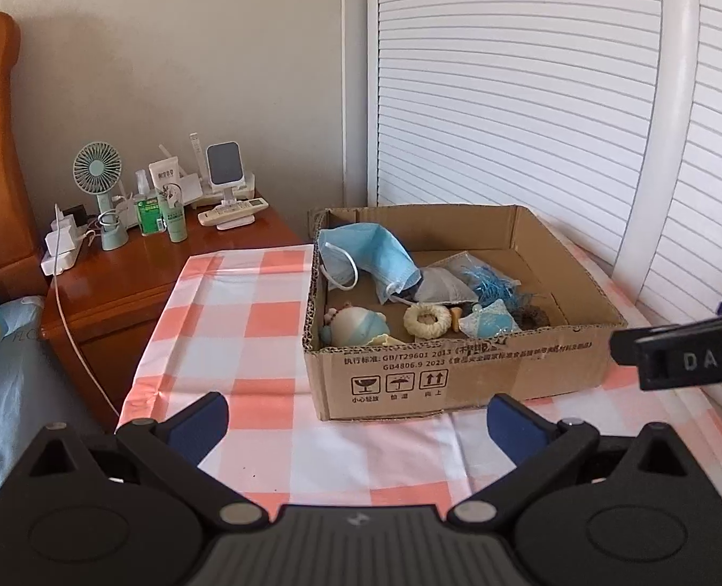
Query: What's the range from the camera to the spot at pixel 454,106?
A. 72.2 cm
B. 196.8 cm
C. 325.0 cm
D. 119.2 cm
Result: A
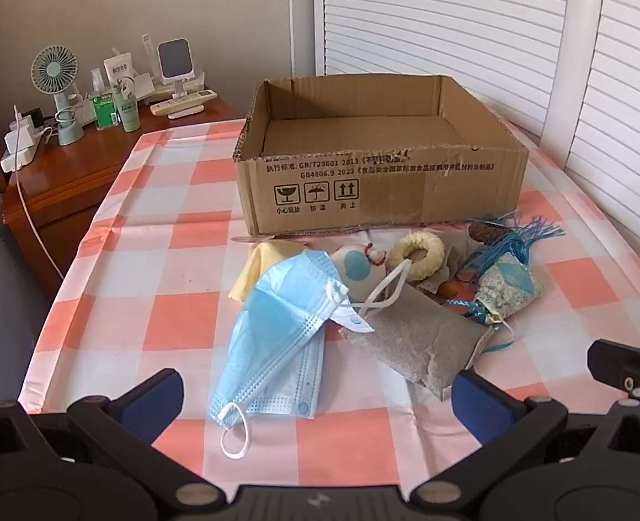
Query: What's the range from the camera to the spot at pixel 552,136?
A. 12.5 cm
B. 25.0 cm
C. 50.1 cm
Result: C
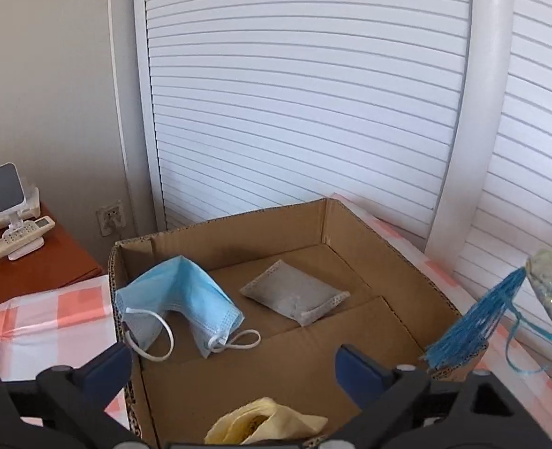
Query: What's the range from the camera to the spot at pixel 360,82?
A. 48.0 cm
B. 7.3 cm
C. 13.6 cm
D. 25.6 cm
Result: A
